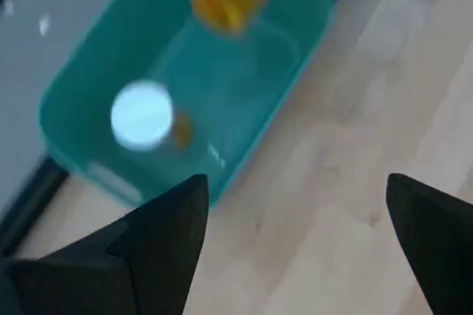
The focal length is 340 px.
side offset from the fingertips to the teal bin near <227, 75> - Left by 5.0 centimetres
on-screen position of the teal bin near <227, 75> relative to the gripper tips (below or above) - Above
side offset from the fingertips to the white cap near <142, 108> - Left by 10.1 centimetres
